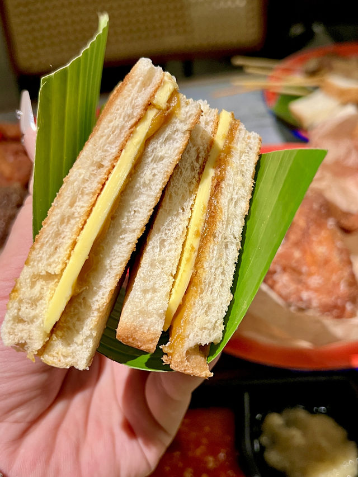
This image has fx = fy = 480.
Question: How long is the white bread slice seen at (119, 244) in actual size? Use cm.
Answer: Approximately 9.9 cm.

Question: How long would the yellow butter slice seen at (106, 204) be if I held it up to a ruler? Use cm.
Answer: It comes to about 9.0 cm.

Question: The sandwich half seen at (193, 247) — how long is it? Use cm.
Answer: About 8.9 cm, I think.

